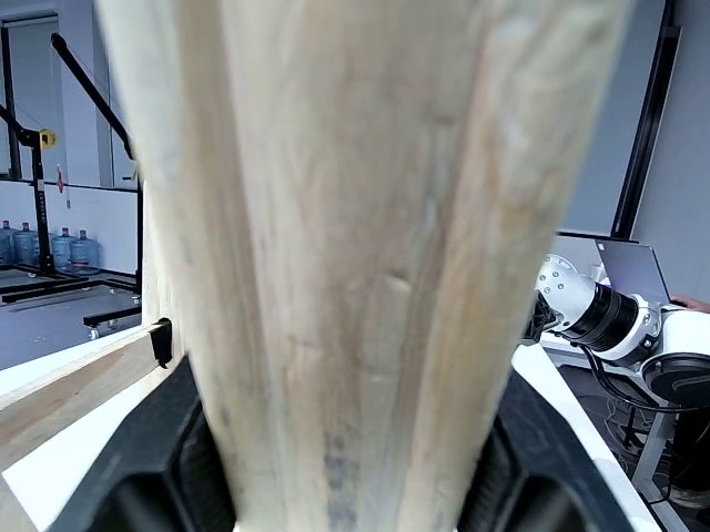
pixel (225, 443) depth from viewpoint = 6.0 centimetres
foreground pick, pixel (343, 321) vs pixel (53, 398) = Pixel (343, 321)
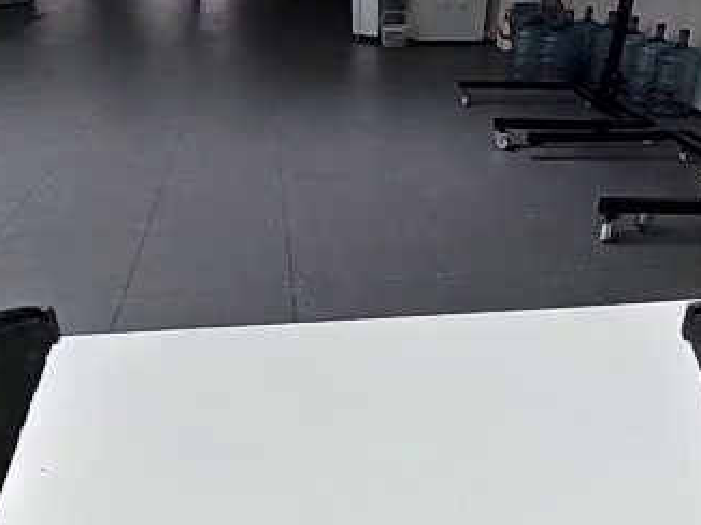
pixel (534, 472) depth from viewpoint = 33.8 centimetres
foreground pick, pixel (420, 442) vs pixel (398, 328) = Pixel (420, 442)
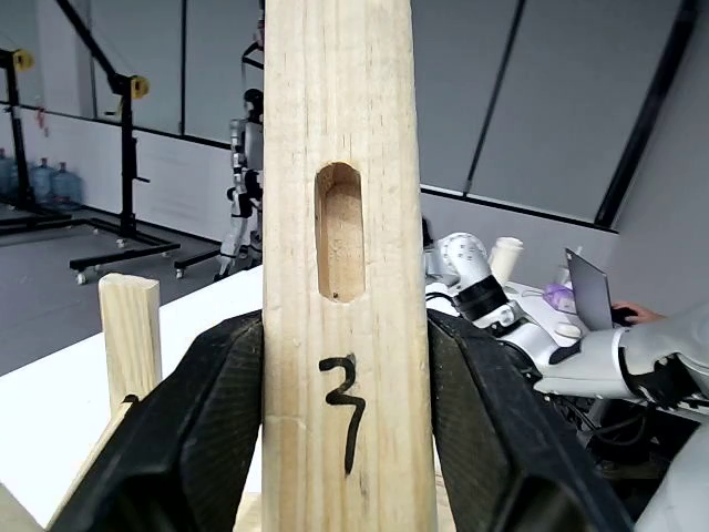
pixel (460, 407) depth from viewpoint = 6.9 centimetres
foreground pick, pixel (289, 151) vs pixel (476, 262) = Pixel (289, 151)
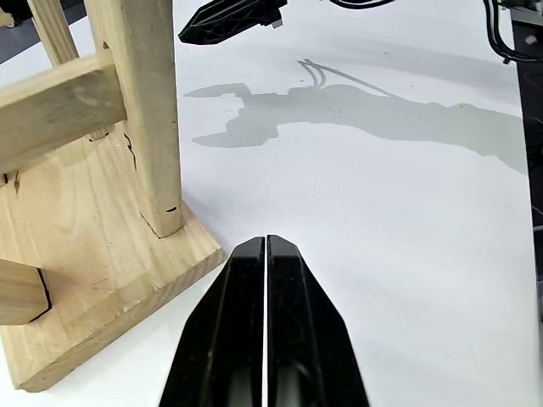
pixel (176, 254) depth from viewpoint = 18.0 centimetres
